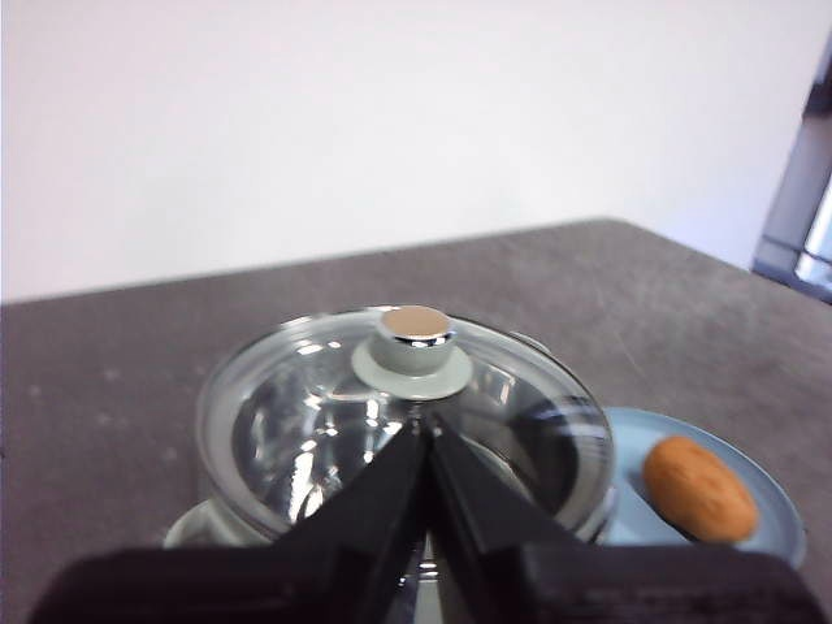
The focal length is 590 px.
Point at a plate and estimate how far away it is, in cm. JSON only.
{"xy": [766, 489], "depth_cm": 49.6}
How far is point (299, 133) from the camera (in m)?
0.795
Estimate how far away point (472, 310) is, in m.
0.782
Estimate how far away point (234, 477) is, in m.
0.295
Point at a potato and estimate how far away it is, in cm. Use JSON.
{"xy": [700, 489], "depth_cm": 44.3}
